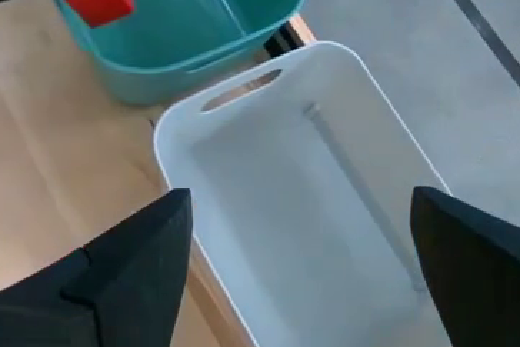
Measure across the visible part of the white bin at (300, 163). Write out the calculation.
Real span ≈ 15.2 cm
Edges: (217, 278), (433, 170)
Apparent span = √((433 − 217)² + (278 − 170)²) = 241 px
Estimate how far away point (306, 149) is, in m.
0.350
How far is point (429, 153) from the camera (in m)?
1.454
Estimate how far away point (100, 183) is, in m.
0.300
